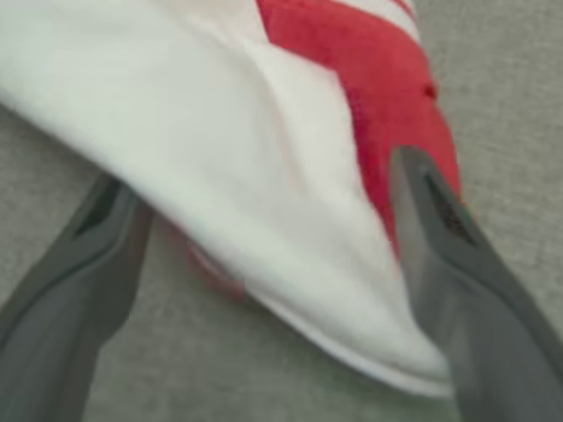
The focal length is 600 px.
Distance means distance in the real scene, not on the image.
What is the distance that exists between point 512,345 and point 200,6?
0.091m

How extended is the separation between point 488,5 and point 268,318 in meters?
0.103

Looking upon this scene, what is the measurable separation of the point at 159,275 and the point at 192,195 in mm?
27

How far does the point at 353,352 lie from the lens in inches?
4.07

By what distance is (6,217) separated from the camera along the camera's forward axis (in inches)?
4.98

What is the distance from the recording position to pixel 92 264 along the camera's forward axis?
0.080m

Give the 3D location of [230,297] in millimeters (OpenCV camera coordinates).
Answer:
(-10, 16, 116)

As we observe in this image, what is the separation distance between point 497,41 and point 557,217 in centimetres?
5.1

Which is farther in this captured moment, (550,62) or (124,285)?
(550,62)

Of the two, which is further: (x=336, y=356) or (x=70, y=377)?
(x=336, y=356)

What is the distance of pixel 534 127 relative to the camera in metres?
0.133

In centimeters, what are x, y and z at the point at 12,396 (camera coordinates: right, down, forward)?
(-2.8, 1.9, 6.6)

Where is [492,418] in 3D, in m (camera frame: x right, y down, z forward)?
(0.023, 0.023, 0.070)

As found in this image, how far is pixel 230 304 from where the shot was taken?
0.380ft

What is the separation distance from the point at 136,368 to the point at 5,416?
0.156 feet

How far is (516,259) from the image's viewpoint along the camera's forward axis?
0.117 metres

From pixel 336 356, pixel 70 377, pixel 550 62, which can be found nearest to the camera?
pixel 70 377

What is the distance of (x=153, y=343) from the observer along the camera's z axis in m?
0.113

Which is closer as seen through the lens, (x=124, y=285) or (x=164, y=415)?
(x=124, y=285)

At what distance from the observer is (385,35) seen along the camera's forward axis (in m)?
0.124

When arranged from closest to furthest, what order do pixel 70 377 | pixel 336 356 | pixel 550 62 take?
pixel 70 377 < pixel 336 356 < pixel 550 62

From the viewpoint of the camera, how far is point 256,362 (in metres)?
0.111

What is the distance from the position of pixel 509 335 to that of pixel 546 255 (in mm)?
51
